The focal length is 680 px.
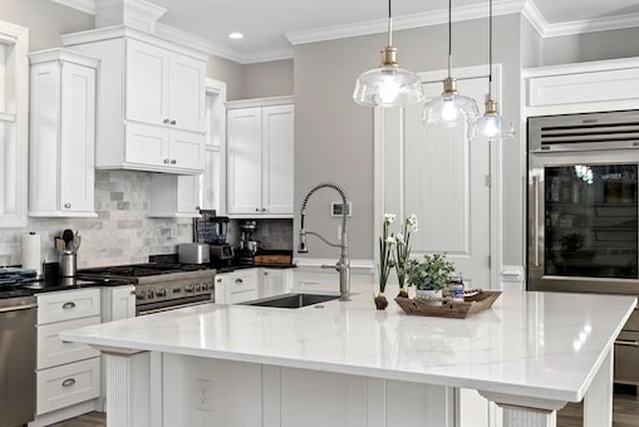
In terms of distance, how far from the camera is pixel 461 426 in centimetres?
223

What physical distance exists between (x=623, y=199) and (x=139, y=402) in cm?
379

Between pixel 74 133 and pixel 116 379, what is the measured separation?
2562 mm

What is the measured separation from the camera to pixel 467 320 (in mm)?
2724

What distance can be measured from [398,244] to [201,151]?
2722 millimetres

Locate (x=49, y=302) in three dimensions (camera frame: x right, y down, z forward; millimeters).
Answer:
(-1559, 511, 3847)

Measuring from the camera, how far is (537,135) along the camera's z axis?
5.07 metres

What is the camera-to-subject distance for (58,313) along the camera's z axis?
3.91 m

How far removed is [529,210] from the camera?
5.08m

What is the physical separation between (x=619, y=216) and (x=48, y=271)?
13.2ft

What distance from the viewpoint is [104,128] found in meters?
4.67

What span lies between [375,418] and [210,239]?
159 inches

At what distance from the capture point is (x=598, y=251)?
16.2ft

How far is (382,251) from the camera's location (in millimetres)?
3100

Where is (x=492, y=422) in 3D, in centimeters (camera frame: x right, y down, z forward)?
(66, 80, 261)

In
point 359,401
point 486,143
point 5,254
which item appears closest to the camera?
point 359,401

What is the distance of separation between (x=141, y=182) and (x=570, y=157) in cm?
328

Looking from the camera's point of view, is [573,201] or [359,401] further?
[573,201]

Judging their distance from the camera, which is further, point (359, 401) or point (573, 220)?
point (573, 220)

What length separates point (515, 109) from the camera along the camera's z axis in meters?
5.08

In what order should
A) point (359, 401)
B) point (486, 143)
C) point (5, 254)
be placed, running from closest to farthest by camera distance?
point (359, 401), point (5, 254), point (486, 143)

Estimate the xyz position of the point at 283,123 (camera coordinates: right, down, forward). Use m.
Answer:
(-0.33, -0.81, 6.12)
